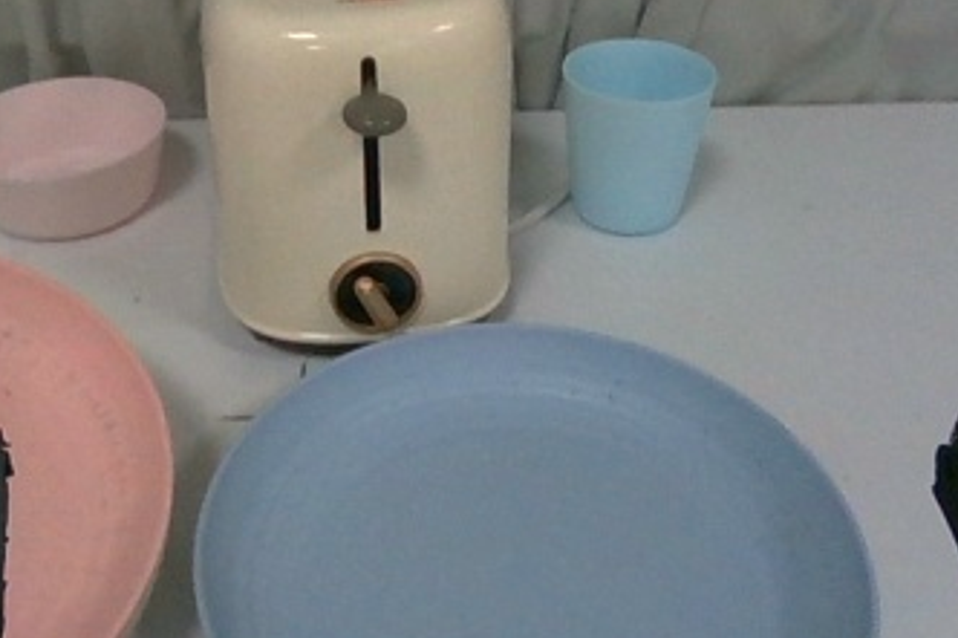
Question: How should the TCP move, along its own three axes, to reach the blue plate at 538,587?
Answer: Right by 6.2 cm, down by 25.3 cm and forward by 19.9 cm.

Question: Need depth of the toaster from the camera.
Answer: About 45.4 cm.

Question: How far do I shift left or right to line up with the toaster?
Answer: Left by 0.1 cm.

